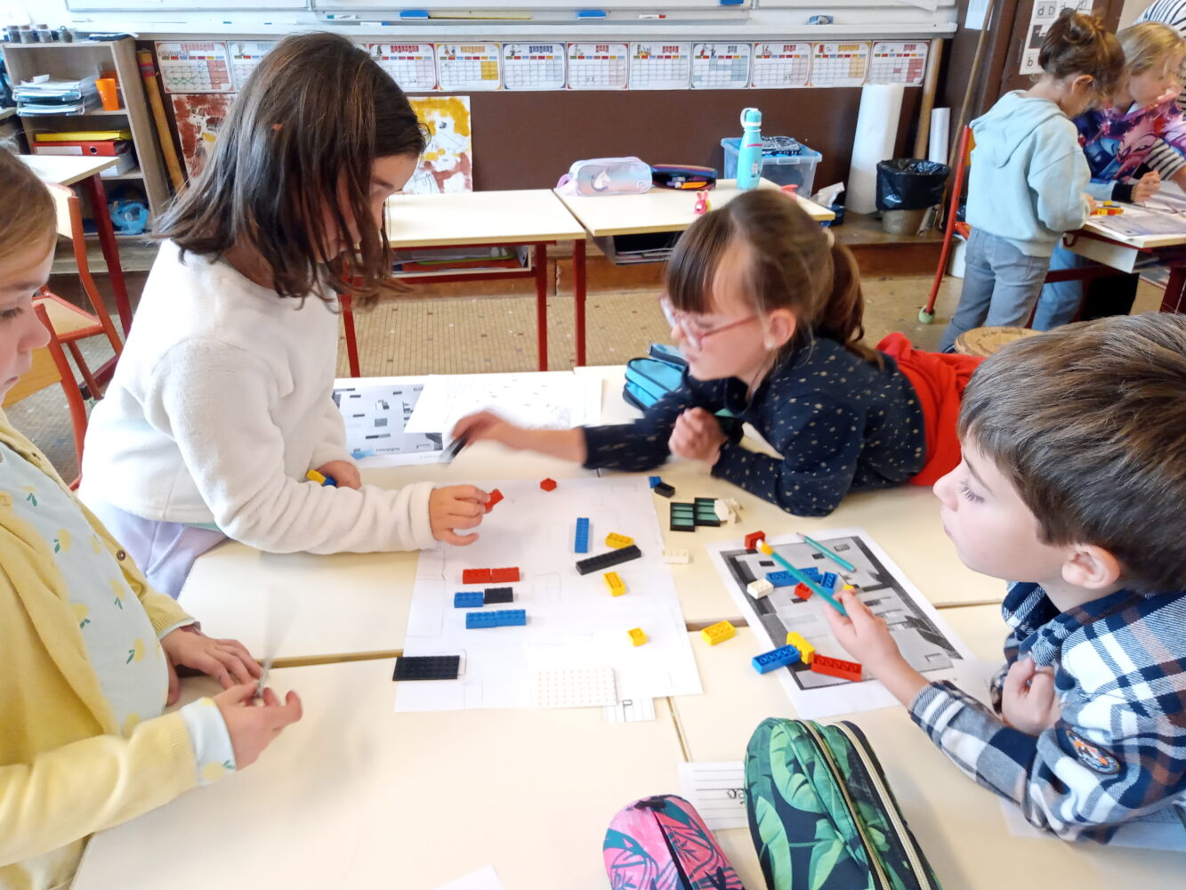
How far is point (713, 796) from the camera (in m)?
0.71
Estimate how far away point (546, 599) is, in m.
0.92
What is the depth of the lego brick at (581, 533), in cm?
103.5
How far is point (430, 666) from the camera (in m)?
0.83
